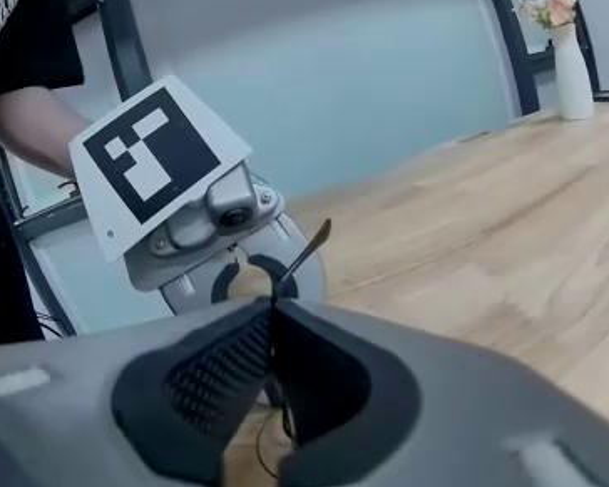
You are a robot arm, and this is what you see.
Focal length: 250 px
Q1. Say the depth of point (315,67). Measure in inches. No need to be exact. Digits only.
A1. 33

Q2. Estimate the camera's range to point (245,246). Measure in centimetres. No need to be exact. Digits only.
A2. 16

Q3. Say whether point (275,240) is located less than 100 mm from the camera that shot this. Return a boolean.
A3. false

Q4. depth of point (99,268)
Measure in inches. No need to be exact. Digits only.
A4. 38

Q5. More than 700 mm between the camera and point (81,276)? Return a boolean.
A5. true

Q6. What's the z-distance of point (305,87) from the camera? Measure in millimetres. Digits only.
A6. 876

